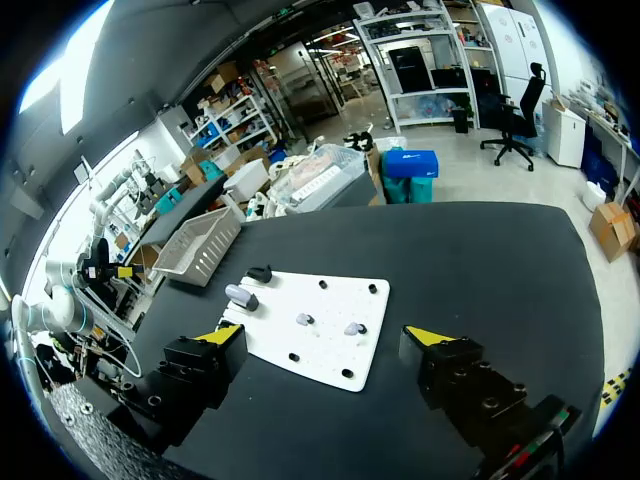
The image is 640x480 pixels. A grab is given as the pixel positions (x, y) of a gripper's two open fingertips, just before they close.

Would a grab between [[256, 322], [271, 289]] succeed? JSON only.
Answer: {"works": false, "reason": "misses"}

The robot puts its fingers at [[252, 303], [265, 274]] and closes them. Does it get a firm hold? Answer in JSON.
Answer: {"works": false, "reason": "finger_hits_object"}

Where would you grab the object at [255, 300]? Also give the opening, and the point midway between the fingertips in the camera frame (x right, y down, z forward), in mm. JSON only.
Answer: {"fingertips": [[238, 312], [251, 290]], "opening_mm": 48, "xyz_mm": [-142, 90, 352]}

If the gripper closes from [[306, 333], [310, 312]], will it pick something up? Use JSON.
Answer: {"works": true}

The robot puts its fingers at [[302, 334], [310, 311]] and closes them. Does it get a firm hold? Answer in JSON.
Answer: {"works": true}

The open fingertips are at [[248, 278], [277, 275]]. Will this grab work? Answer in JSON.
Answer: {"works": true}

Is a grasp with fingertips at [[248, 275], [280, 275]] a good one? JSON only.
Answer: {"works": true}

